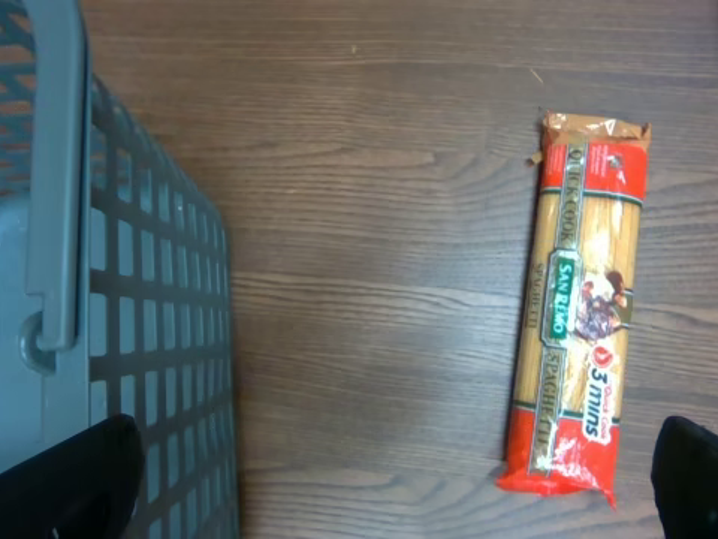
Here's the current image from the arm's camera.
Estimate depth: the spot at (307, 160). That's 456mm.
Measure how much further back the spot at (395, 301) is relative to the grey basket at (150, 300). 163mm, approximately.
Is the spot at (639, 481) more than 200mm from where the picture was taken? yes
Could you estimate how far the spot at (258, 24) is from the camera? Close to 480mm.
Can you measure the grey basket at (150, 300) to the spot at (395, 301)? Roughly 218mm in a straight line.
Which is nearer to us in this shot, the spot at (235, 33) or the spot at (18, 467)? Should be the spot at (18, 467).
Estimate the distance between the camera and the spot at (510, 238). The depth is 424mm.
